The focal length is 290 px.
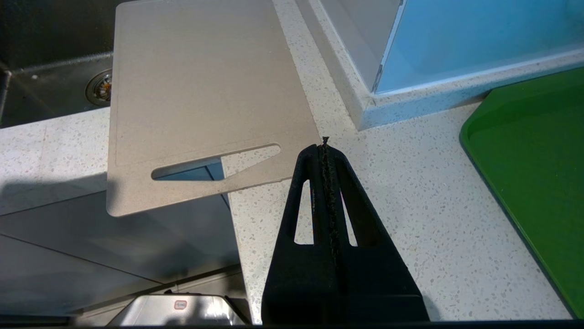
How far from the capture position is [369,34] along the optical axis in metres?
0.302

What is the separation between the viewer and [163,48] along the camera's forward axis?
439 mm

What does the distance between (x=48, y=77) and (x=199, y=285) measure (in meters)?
0.819

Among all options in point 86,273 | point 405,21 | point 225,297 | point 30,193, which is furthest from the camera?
point 225,297

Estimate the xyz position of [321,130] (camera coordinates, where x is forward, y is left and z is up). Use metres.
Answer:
(0.371, -0.036, 0.044)

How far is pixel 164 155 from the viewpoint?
355mm

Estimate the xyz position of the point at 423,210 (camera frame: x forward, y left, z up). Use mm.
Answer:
(320, -142, -49)

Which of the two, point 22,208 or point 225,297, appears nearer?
point 22,208

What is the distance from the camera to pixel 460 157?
1.165ft

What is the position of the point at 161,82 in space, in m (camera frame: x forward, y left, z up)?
(0.408, 0.184, 0.115)

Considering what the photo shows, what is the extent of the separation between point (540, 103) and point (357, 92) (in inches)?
9.83

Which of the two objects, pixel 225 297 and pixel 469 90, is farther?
pixel 225 297

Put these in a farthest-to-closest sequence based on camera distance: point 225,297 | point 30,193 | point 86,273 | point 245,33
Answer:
point 225,297 → point 86,273 → point 245,33 → point 30,193

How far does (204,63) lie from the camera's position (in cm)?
42.3

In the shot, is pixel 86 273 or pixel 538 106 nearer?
pixel 538 106

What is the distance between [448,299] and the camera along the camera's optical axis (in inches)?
10.85

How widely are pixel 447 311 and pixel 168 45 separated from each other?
1.606ft

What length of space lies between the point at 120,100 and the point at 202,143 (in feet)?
0.459

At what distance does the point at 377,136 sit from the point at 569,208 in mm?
219

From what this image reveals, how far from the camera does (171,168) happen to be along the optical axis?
34.8 centimetres

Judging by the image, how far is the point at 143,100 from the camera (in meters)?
0.395

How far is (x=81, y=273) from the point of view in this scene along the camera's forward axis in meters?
0.696

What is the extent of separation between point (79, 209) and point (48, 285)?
0.436m
